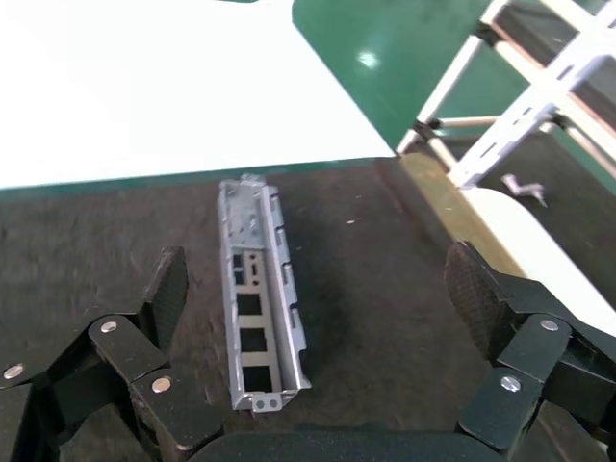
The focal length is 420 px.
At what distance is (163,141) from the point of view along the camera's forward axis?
16.04 inches

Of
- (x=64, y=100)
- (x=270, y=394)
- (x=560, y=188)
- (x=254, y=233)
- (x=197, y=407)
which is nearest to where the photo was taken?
(x=197, y=407)

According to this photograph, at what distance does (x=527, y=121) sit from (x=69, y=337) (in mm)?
469

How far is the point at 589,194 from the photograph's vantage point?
1.353 m

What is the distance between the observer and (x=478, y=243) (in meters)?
0.327

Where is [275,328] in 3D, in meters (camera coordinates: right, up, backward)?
(-0.017, -0.050, -0.212)

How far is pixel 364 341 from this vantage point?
0.248 metres

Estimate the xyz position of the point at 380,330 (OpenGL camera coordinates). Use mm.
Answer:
(44, -61, -256)

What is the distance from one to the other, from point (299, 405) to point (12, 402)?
6.00 inches

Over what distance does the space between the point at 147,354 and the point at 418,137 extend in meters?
1.172

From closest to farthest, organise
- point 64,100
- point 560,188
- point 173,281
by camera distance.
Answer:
1. point 173,281
2. point 64,100
3. point 560,188

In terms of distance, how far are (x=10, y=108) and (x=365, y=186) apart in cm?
29.2

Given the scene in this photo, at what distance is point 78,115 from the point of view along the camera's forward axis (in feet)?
1.195

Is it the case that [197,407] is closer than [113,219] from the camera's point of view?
Yes

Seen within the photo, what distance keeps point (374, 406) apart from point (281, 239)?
0.106m

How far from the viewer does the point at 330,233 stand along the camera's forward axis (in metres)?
0.293

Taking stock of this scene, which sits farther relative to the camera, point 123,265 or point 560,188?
point 560,188

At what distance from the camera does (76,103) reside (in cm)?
37.1

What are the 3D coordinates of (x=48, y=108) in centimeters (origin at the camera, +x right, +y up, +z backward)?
(-22.3, 10.5, -34.9)

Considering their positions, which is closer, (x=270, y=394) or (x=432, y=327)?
(x=270, y=394)

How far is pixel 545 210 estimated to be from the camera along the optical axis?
1.174 m

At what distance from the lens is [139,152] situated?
1.247 feet

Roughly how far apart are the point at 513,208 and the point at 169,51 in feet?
1.449
